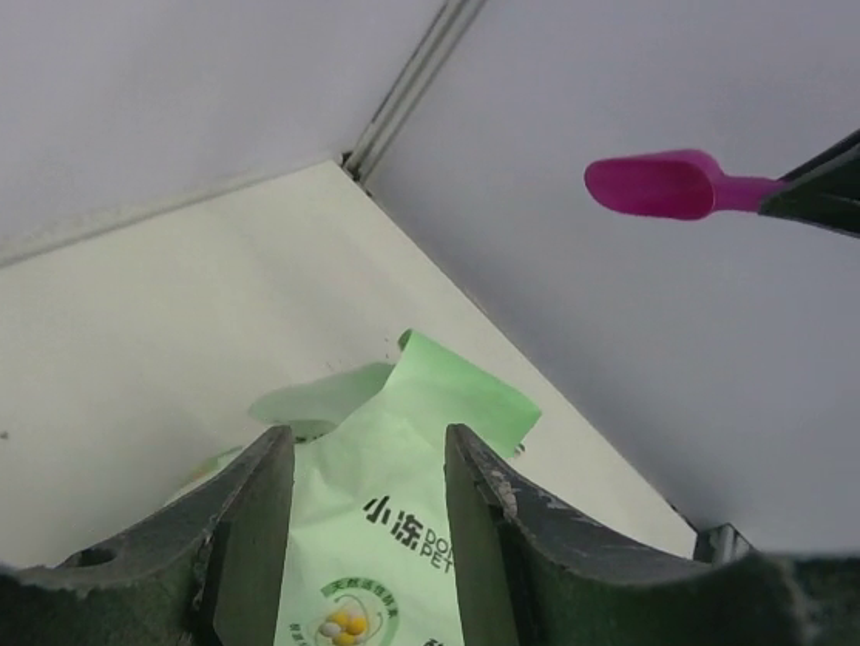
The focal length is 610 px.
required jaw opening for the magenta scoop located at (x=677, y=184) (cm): 6
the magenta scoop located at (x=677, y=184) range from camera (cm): 51
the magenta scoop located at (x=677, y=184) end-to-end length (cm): 16
